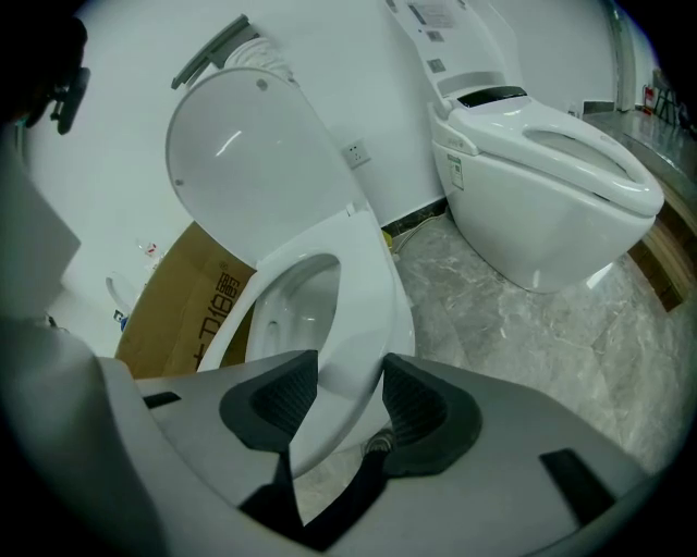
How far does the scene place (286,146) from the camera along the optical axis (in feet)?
0.779

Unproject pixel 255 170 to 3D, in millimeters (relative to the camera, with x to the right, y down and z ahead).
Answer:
(-181, -197, 259)

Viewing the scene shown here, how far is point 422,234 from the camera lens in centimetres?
74.8

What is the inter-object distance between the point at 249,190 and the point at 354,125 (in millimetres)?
422

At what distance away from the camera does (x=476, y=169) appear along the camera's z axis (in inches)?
11.60

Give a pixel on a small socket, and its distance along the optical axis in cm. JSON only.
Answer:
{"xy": [355, 155], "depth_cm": 51.9}

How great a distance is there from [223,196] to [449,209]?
2.860 feet

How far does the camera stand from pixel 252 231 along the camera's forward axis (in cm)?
35.0

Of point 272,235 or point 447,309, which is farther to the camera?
point 447,309

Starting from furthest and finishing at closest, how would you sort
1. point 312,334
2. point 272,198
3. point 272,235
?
point 312,334 > point 272,235 > point 272,198

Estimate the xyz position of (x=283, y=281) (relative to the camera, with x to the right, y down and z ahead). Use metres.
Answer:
(-0.159, 0.019, 0.377)

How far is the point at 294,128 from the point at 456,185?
453mm

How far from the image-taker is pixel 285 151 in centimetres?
24.4

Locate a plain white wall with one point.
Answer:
(328, 65)

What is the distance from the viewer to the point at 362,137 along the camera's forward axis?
47.5 centimetres

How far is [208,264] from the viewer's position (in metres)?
0.455

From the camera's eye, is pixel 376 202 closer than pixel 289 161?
No

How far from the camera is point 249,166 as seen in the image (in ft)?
0.828

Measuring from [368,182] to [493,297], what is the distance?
0.627 m
